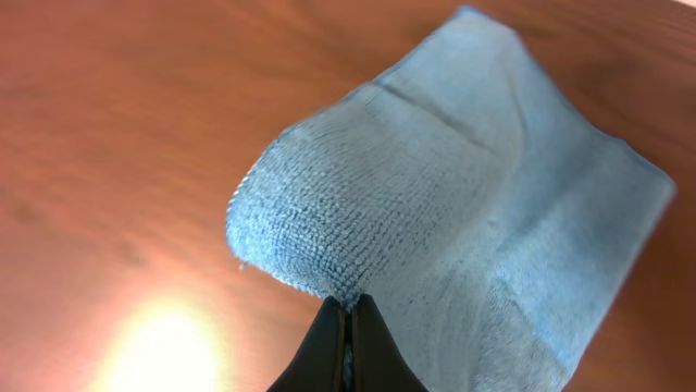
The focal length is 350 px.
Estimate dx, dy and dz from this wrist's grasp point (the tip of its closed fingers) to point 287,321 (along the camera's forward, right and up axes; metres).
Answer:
(0.164, -0.042, -0.058)

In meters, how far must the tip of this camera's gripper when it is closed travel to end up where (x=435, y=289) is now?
0.17

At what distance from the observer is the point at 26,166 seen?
0.27m

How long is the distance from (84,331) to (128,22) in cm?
23.8

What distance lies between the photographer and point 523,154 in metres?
0.27

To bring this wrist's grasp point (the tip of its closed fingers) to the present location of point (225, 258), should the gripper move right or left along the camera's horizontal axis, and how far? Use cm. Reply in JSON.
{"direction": "left", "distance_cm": 8.8}

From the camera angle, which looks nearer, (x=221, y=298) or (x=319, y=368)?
(x=319, y=368)

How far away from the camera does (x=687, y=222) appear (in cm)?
26.7

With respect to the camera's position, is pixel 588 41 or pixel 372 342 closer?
pixel 372 342

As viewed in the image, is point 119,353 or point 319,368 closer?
point 319,368

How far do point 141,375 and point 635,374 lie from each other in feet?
1.19

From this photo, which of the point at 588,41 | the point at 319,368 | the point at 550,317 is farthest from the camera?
the point at 588,41

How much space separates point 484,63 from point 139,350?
0.34 m

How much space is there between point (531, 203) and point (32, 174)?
377mm

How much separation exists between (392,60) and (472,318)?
20.1 centimetres

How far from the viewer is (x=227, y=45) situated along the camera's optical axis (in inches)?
10.82

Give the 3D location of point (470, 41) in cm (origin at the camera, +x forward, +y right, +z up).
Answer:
(27.4, 9.8, 11.9)

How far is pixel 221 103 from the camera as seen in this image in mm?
271

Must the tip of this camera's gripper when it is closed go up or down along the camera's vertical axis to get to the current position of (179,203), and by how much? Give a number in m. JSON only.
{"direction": "up", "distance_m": 0.028}

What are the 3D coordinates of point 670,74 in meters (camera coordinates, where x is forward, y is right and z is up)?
(0.276, 0.257, 0.094)

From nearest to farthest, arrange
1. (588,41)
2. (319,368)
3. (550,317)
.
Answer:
(319,368) → (550,317) → (588,41)

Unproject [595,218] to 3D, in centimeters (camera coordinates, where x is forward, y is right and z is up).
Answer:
(26.2, 18.8, -1.8)

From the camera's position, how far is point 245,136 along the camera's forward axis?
26.9cm

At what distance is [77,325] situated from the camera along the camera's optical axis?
256mm

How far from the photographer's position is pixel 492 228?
0.848ft

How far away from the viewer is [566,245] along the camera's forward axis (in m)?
0.26

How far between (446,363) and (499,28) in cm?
25.4
